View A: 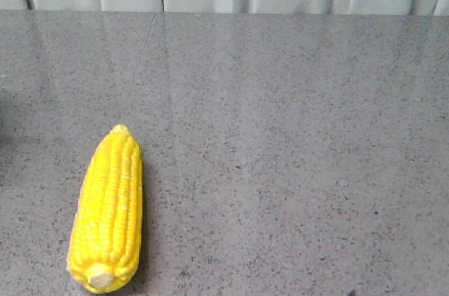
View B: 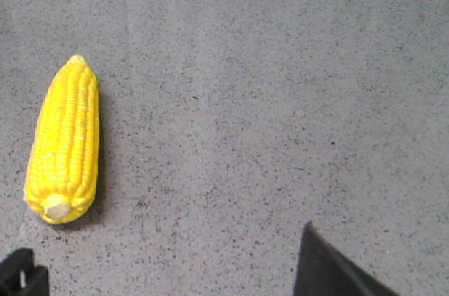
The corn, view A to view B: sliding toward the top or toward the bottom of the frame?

toward the top

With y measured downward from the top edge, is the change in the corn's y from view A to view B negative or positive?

negative

